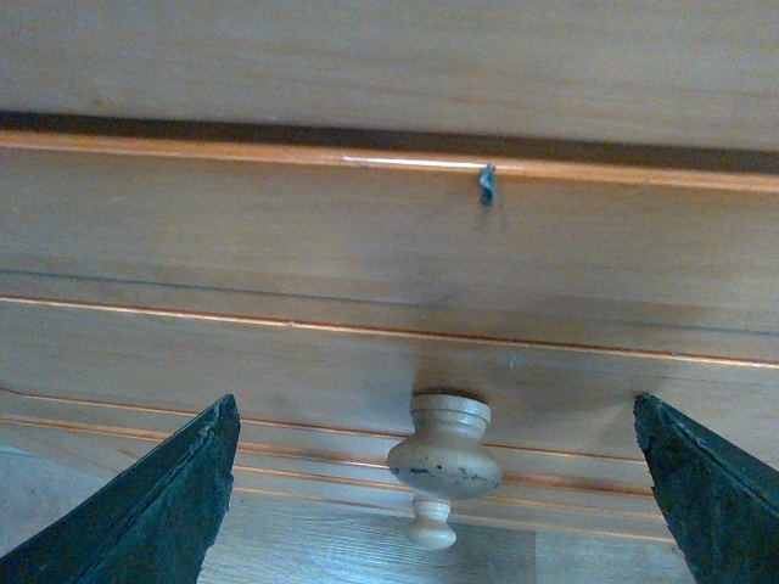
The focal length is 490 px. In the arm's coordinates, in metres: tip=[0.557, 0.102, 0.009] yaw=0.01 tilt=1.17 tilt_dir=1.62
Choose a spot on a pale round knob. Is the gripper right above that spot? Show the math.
Pale round knob: at (443, 453)
Where the gripper would land: (428, 406)
Error right in the image ≈ 0.003 m
Error up in the image ≈ -0.010 m
Image right, in the arm's axes = (cos(yaw), sin(yaw)) = (cos(0.01), sin(0.01)) = (1.000, 0.010)
Image up, in the arm's axes = (-sin(yaw), cos(yaw)) = (-0.010, 1.000)
Move = error right × image right + error up × image up = 0.003 × (1.000, 0.010) + (-0.010) × (-0.010, 1.000) = (0.003, -0.010) m
Goal = tip + move = (0.557, 0.102) + (0.003, -0.010) = (0.560, 0.092) m
Distance to move = √(0.003² + (-0.010)²) = 0.010 m
Lined up (within 0.02 m)? 0.010 < 0.02, so yes
